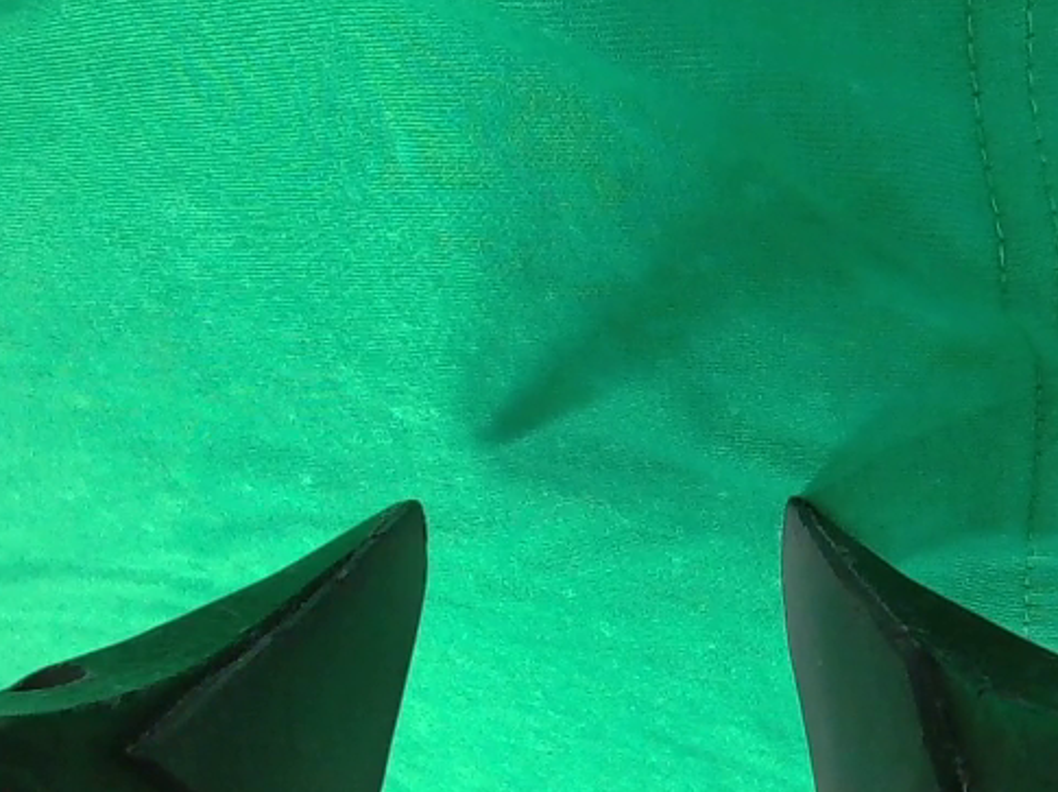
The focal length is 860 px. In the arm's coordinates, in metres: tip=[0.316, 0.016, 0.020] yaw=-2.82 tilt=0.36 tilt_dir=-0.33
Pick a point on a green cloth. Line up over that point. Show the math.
Green cloth: at (596, 225)
Going straight down, the gripper lands at: (616, 489)
Gap right in the image ~ -0.003 m
Gap up in the image ~ 0.052 m
Image right, in the arm's axes = (cos(yaw), sin(yaw)) = (cos(-2.82), sin(-2.82)) = (-0.949, -0.316)
Image up, in the arm's axes = (-sin(yaw), cos(yaw)) = (0.316, -0.949)
Move = gap right * image right + gap up * image up = -0.003 * (-0.949, -0.316) + 0.052 * (0.316, -0.949) = (0.019, -0.048) m
New position = tip + move = (0.316, 0.016) + (0.019, -0.048) = (0.335, -0.032) m
Distance to move = sqrt(0.019**2 + (-0.048)**2) = 0.052 m
Lined up already (within 0.02 m)? 0.052 >= 0.02, so no
